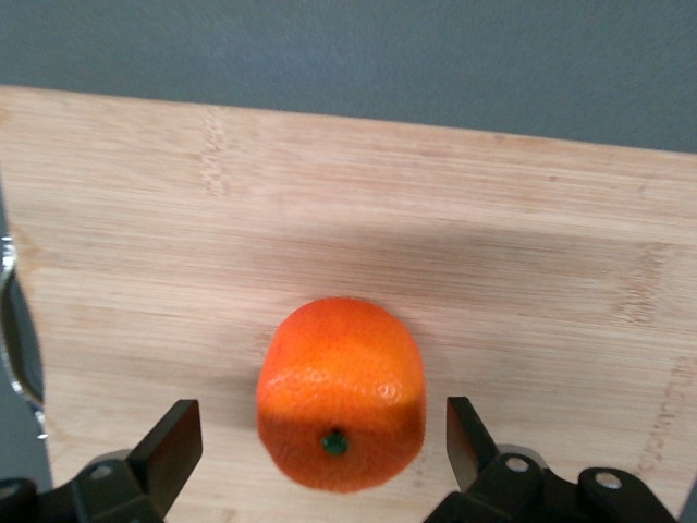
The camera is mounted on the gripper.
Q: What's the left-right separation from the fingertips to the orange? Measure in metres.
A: 0.007 to the right
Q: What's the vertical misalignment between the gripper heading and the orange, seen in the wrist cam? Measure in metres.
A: 0.024 up
